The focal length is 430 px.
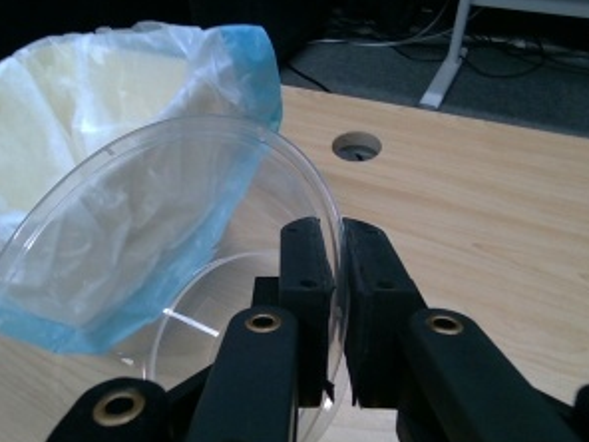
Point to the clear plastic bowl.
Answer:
(140, 285)

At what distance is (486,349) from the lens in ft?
0.211

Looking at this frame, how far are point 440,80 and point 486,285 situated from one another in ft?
5.003

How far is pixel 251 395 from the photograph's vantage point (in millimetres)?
55

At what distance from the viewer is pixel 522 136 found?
1.417ft

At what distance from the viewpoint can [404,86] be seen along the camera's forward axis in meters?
1.729

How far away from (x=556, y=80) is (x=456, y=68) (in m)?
0.380

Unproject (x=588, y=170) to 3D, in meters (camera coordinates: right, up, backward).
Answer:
(0.267, 0.046, -0.393)

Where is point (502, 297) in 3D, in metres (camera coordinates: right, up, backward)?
(0.149, -0.055, -0.310)

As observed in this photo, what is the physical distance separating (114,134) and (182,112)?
11.5 cm

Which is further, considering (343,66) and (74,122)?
(343,66)

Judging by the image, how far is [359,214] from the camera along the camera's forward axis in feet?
1.229

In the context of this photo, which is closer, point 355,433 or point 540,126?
point 355,433

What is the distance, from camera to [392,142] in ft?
1.445

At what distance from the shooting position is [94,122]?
1.083 ft

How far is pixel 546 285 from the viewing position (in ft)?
1.030

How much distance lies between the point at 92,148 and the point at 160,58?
9.3 cm

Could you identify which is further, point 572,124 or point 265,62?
point 572,124
